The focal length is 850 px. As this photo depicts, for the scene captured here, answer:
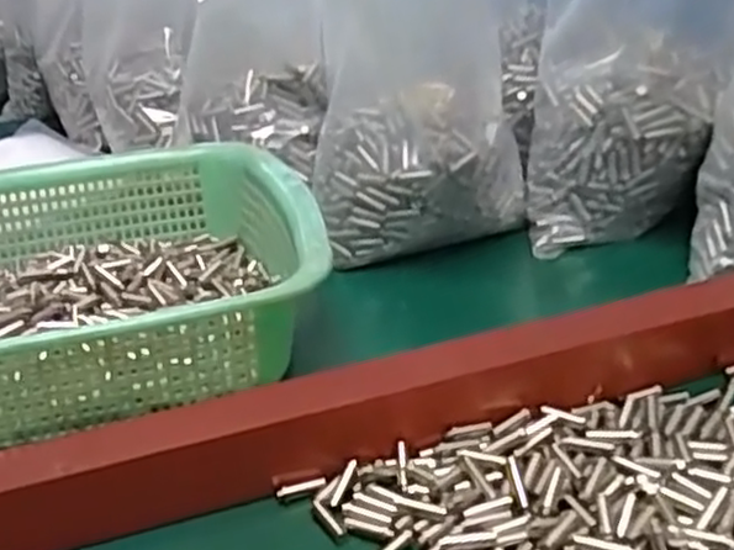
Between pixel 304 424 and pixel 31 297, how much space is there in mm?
166

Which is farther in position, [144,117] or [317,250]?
[144,117]

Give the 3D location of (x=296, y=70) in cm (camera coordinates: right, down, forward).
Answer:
(-4.8, -13.7, 56.3)

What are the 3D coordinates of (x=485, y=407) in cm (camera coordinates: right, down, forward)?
(5.2, 5.9, 39.3)

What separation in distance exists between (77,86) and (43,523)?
20.01 inches

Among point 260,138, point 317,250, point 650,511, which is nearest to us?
point 650,511

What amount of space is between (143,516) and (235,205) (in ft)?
0.799

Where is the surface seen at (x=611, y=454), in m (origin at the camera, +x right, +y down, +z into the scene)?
(0.100, 0.074, 0.369)

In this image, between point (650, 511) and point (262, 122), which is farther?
point (262, 122)

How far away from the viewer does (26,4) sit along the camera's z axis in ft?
2.589

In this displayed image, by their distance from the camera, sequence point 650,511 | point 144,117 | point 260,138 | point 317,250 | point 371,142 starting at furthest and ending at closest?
1. point 144,117
2. point 260,138
3. point 371,142
4. point 317,250
5. point 650,511

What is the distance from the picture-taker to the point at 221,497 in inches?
14.20

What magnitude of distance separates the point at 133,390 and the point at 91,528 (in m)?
0.066

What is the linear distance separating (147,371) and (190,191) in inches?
7.46

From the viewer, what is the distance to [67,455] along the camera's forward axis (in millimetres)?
335

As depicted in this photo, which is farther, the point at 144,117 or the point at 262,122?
the point at 144,117

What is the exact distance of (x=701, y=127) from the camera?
49.6cm

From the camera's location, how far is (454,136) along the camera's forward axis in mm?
516

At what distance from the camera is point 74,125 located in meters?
0.751

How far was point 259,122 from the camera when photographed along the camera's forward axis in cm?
56.2

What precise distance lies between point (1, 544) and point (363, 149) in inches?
11.42

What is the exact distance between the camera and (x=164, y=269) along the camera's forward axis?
461 millimetres

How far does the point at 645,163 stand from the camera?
510mm
